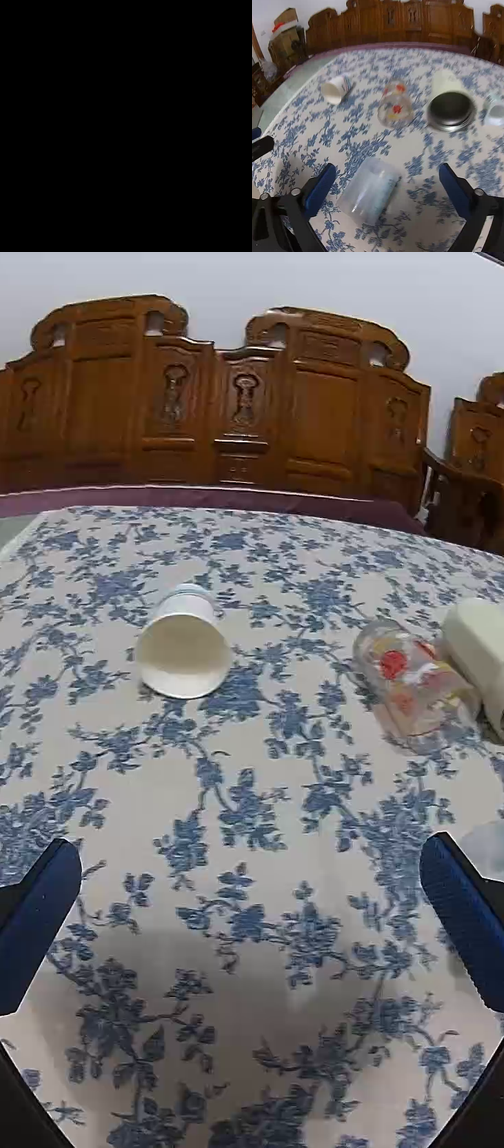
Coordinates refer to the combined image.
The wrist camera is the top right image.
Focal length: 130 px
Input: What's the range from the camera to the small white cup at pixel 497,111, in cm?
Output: roughly 18.6 centimetres
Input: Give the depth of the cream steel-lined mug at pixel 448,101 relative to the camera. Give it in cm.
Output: roughly 21.7 centimetres
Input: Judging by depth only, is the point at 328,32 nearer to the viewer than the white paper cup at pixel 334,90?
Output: nope
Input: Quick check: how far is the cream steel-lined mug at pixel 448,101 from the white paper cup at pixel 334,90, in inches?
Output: roughly 10.9 inches
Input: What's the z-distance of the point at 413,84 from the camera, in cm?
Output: roughly 34.7 centimetres
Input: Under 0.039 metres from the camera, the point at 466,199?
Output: nope
